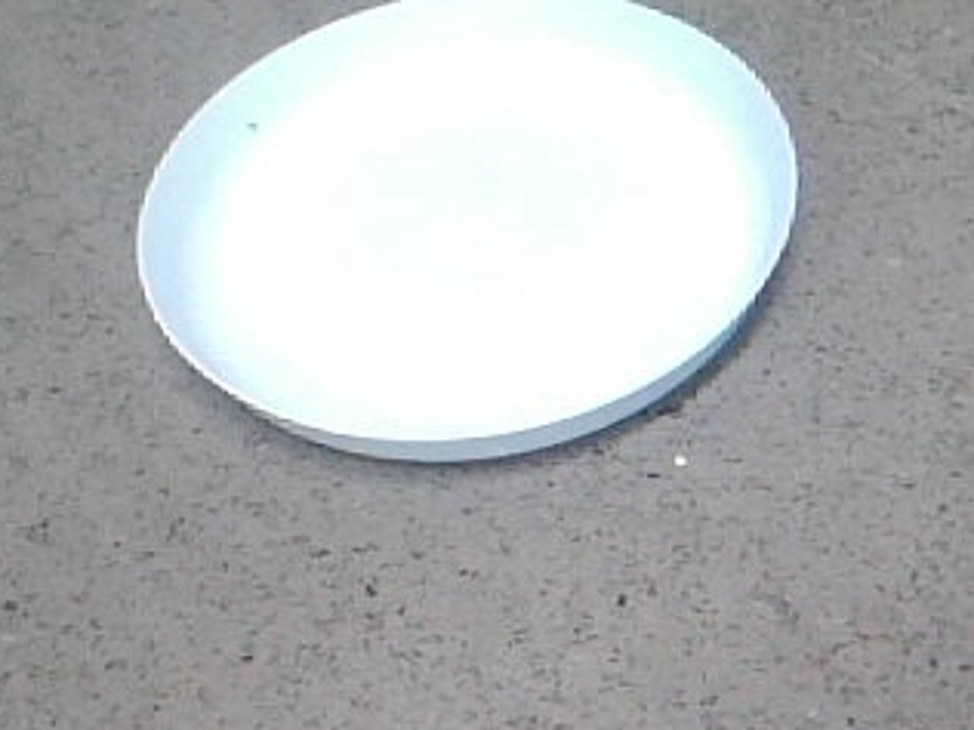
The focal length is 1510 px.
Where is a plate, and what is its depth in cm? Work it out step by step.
Location: (460, 226)
Opposite edges: (139, 261), (794, 189)
Size in the image = √((794 − 139)² + (261 − 189)²) = 659 px
Actual size ≈ 18.0 cm
Distance = focal length × actual size / size in the image = 1510 × 18.0 / 659 = 41.2 cm
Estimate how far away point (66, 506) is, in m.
0.391
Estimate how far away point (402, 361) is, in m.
0.406
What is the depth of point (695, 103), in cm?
44.9
